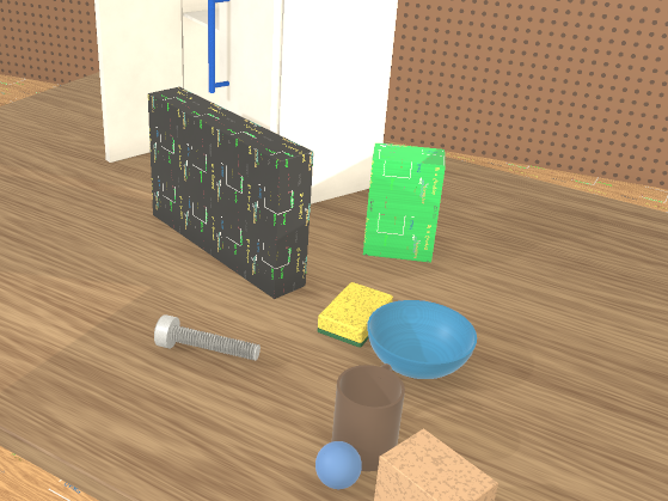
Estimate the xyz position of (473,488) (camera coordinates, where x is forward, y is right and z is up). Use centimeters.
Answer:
(69.5, 11.8, -20.0)

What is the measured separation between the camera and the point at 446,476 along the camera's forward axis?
0.704 meters

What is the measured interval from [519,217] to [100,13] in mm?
756

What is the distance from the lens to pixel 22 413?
0.852 metres

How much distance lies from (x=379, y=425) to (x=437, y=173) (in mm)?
439

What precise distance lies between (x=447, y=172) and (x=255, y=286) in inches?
20.61

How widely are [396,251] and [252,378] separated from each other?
1.136 feet

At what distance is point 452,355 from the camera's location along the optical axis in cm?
98.1

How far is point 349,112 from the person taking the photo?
1.292 metres

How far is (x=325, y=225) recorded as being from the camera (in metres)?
1.268

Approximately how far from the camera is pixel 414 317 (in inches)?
39.98

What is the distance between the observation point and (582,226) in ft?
4.346

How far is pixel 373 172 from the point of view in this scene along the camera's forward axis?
44.44 inches

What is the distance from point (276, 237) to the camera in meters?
1.029

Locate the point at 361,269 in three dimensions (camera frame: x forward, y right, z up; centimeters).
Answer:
(116.0, 3.9, -2.7)

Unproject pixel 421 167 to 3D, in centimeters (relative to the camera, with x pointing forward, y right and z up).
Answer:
(111.8, 12.0, 11.4)
